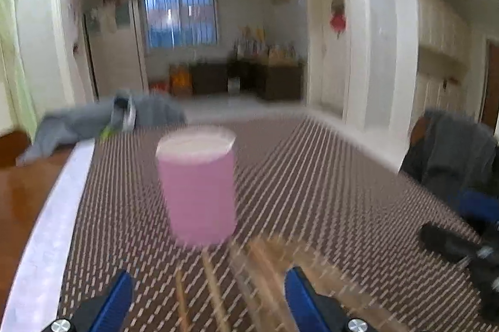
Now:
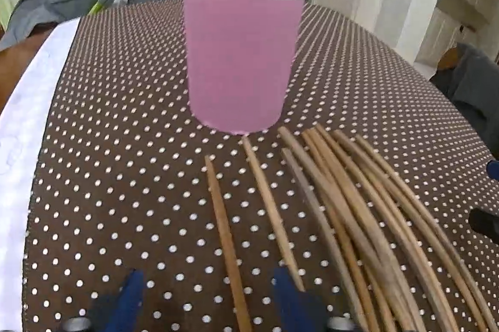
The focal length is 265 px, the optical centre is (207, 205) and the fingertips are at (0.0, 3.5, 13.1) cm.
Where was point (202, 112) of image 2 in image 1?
[178, 233]
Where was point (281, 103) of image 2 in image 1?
[236, 219]
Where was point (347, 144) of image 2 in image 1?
[281, 247]
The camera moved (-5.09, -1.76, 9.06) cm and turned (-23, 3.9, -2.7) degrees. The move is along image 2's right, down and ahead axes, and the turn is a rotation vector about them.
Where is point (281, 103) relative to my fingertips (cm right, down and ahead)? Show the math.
Match in image 1: (236, 219)
Lens distortion: too large to triangulate
Depth ≈ 19.7 cm
Right of the camera ≈ 6.0 cm
Down from the camera ≈ -8.2 cm
Offset = (right, down, depth) − fingertips = (6.0, -8.2, 19.7) − (0.0, 3.5, 13.1) = (6.0, -11.7, 6.6) cm
Between the fingers? no
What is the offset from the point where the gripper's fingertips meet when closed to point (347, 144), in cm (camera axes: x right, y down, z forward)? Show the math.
Match in image 1: (281, 247)
Lens distortion: too large to triangulate
Depth ≈ 19.3 cm
Right of the camera ≈ 11.5 cm
Down from the camera ≈ -5.0 cm
Offset = (right, down, depth) − fingertips = (11.5, -5.0, 19.3) − (0.0, 3.5, 13.1) = (11.5, -8.5, 6.2) cm
Between the fingers? no
